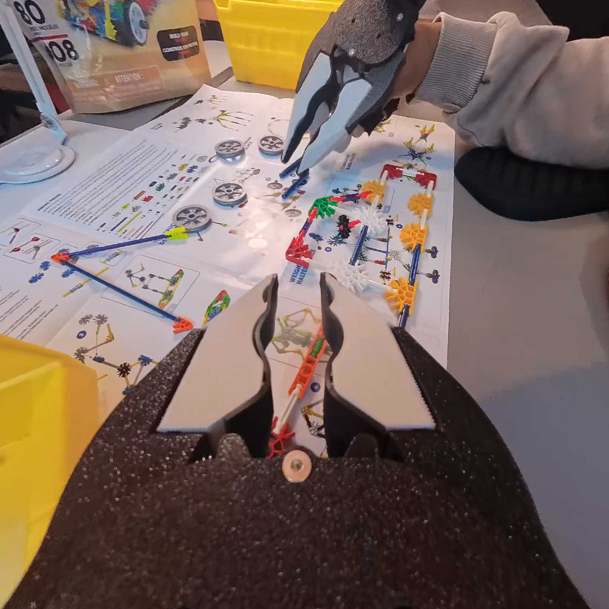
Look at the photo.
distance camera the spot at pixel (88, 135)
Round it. 36 centimeters
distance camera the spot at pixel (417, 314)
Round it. 21 centimeters
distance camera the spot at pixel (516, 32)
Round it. 24 centimeters
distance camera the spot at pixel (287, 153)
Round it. 28 centimeters
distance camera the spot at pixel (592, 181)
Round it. 27 centimeters
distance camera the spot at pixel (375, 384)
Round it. 7 centimeters
